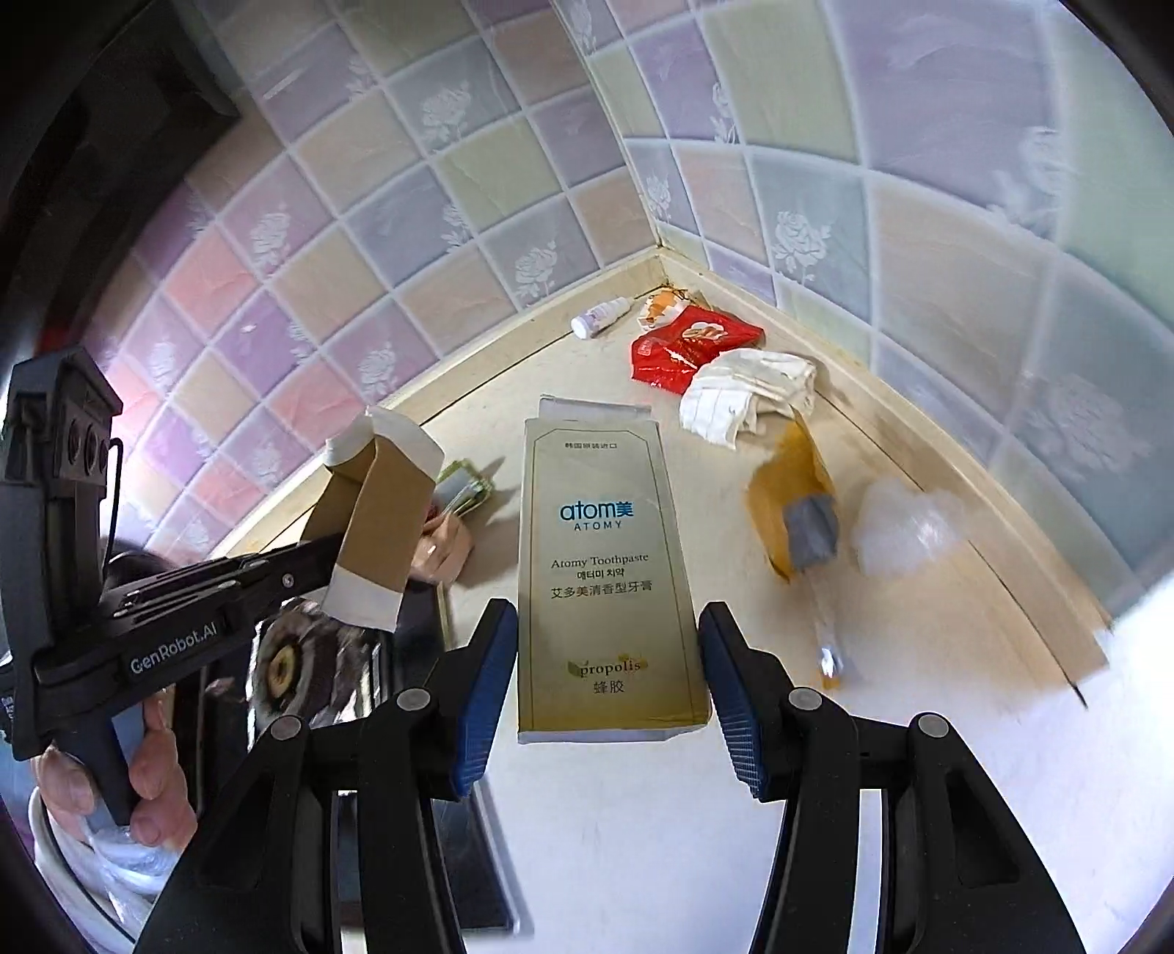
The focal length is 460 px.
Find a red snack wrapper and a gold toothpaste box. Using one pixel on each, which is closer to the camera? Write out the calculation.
Red snack wrapper: at (687, 346), depth ≈ 33.5 cm
Gold toothpaste box: at (606, 566), depth ≈ 11.8 cm
Depths: 11.8 < 33.5
Answer: gold toothpaste box
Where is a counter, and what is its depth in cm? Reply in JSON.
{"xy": [661, 823], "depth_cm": 18.6}
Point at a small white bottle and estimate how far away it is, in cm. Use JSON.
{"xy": [599, 316], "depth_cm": 42.4}
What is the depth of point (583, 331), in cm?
42.5
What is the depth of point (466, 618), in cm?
30.4
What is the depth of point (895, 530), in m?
0.189
